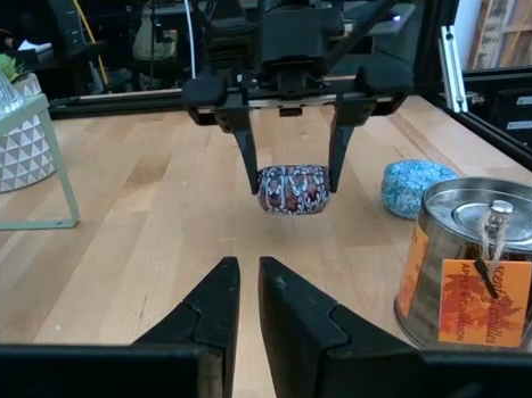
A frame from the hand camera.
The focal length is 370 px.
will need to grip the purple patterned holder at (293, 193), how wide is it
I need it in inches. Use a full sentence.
The real width of the purple patterned holder at (293, 193) is roughly 2.2 in.

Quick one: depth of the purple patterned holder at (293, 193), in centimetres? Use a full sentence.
In camera coordinates, the purple patterned holder at (293, 193) has a depth of 30.6 cm.

